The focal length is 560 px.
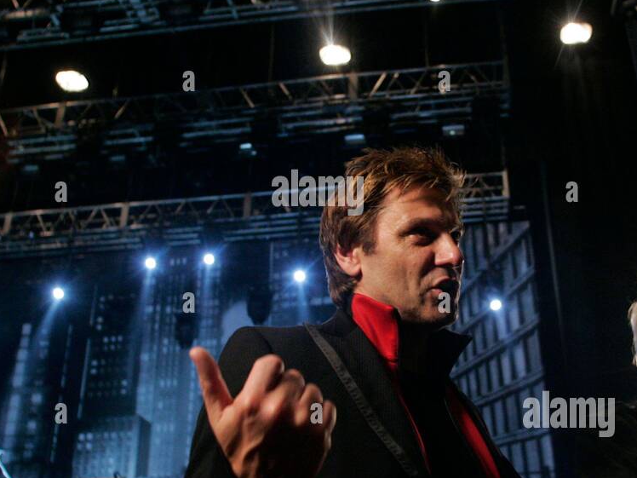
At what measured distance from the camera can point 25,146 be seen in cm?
997

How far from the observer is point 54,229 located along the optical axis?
38.9 feet

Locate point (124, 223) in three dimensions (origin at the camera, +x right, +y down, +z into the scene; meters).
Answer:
(-3.90, -0.31, 11.27)

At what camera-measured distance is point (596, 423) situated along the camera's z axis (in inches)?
77.3

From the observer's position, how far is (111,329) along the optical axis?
44.3 feet

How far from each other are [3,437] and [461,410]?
44.1 ft

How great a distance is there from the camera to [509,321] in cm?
1225

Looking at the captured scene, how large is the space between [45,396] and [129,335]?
2300mm

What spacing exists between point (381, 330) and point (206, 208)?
10.4m

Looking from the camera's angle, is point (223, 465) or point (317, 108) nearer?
point (223, 465)

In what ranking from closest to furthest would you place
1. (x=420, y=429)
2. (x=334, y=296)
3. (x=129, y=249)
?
(x=420, y=429), (x=334, y=296), (x=129, y=249)

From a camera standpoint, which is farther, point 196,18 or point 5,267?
point 5,267

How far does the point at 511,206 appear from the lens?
10.5 metres

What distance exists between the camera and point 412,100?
8876 millimetres

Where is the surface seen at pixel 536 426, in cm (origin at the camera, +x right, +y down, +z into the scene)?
(411, 354, 1064)

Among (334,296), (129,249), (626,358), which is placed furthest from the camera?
(129,249)

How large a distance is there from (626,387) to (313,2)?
21.1 feet

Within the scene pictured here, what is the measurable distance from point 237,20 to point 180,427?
879 centimetres

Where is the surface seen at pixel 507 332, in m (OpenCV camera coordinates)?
(4.11, 2.04, 12.23)

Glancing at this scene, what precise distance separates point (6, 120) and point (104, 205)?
7.85ft

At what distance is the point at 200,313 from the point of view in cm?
1323

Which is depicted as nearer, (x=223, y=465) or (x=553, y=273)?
(x=223, y=465)

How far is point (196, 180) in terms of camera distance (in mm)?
11717
